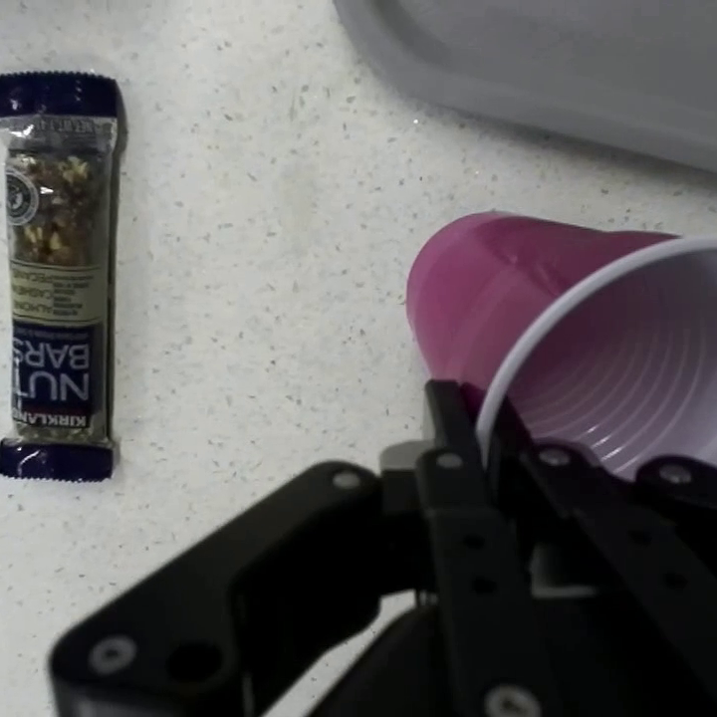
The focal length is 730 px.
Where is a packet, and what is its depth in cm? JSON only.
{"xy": [52, 108], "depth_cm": 25.6}
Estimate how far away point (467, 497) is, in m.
0.112
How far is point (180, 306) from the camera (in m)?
0.294
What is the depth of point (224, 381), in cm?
30.7
